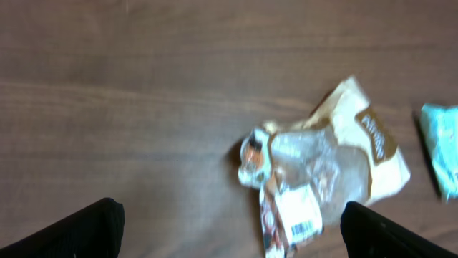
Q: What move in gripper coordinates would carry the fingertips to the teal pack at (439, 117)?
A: 28.2 centimetres to the right; 4.9 centimetres down; 21.5 centimetres forward.
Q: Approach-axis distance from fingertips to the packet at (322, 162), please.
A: Roughly 13.7 centimetres.
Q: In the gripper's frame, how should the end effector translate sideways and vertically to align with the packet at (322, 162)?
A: 10.0 centimetres to the right; 6.9 centimetres down.
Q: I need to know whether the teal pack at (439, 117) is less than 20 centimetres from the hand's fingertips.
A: Nope.
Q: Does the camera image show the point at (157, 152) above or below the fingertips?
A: Above.
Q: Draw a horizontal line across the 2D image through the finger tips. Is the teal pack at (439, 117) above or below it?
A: Above.
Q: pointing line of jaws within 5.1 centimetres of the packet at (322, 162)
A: Nope.
